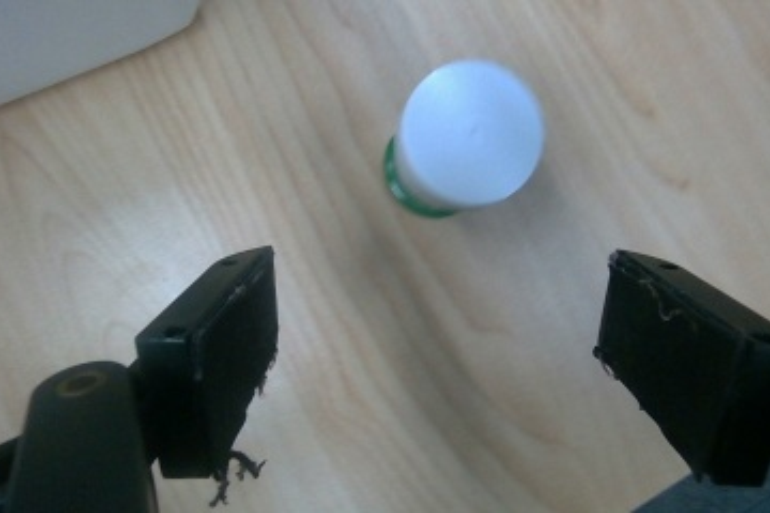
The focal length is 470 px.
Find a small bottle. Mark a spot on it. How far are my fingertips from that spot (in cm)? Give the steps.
Where the fingertips would meet: pixel (429, 283), depth ≈ 11.2 cm
Small bottle: pixel (465, 152), depth ≈ 12.9 cm
Forward = object depth − fingertip depth = 12.9 − 11.2 = 1.7 cm
Right of the fingertips ≈ 1.1 cm
Down from the fingertips ≈ -3.5 cm
Total distance = √(forward² + right² + down²) = √(1.7² + 1.1² + (-3.5)²) = 4.0 cm
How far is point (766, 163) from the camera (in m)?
0.201
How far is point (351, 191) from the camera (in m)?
0.180
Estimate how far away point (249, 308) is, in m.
0.086
